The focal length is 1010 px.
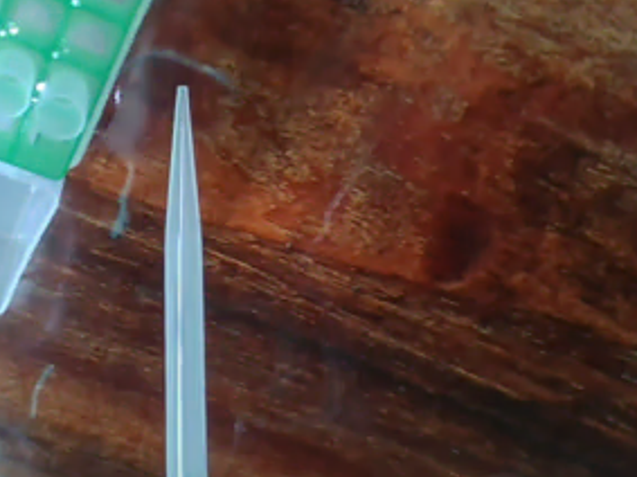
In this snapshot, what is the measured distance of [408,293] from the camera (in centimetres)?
53.6

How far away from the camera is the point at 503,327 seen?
1.819ft

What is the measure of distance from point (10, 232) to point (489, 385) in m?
0.29

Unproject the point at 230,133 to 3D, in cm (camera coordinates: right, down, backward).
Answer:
(-4.1, -4.9, -47.1)

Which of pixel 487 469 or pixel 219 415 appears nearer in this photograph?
pixel 219 415

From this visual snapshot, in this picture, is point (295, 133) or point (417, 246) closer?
point (295, 133)

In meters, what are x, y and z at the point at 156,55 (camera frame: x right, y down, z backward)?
(-0.071, -0.081, -0.445)

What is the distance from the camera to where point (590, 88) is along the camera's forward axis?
0.47 metres

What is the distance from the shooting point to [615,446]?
0.61m

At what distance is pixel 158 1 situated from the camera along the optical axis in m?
0.43

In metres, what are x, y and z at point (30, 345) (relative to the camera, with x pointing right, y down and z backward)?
(-0.155, 0.058, -0.536)

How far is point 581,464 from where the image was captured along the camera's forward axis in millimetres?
623

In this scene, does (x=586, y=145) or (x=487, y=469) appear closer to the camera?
(x=586, y=145)

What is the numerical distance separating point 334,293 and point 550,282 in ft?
0.36

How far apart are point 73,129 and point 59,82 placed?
1.4cm

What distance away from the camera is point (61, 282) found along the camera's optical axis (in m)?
0.51

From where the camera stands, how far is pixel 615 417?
601mm

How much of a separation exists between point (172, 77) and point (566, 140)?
0.605ft

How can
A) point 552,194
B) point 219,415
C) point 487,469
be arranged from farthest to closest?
point 487,469 > point 219,415 > point 552,194

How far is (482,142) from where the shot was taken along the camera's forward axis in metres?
0.49

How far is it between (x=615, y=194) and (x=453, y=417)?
0.16m

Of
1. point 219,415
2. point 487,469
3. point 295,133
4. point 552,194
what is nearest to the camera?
point 295,133

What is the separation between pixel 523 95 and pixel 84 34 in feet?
0.79
